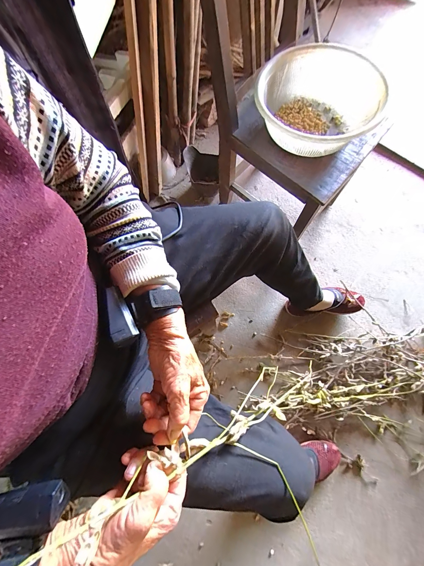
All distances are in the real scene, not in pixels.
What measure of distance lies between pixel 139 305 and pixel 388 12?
186.5cm

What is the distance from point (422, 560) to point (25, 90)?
1.186m

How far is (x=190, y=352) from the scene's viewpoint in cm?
28.0

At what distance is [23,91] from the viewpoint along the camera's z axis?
0.193 meters

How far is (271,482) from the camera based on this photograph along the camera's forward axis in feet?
0.964

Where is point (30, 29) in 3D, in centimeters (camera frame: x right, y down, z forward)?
(-21.2, -29.5, 28.2)

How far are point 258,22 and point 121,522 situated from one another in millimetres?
892

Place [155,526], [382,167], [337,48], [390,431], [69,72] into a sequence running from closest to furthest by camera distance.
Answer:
[155,526]
[69,72]
[337,48]
[390,431]
[382,167]

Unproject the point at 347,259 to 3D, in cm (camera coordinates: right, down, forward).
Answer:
(48.0, -8.4, 85.6)

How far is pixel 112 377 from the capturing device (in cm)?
31.0

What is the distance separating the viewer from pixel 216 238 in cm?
42.3

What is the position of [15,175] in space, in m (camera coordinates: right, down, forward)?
(-0.137, -0.075, 0.169)

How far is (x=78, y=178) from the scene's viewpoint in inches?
9.87

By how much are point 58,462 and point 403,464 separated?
0.863 m

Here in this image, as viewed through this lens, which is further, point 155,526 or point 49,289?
point 155,526

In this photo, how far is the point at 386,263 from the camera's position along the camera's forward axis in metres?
0.832

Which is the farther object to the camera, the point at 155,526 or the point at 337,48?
the point at 337,48

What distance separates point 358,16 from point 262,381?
181.8 centimetres

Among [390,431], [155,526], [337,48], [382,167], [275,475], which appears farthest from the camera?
[382,167]

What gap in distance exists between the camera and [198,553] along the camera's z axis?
0.631 meters

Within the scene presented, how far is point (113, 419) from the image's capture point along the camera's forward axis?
300 mm

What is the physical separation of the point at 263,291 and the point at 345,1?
5.637ft
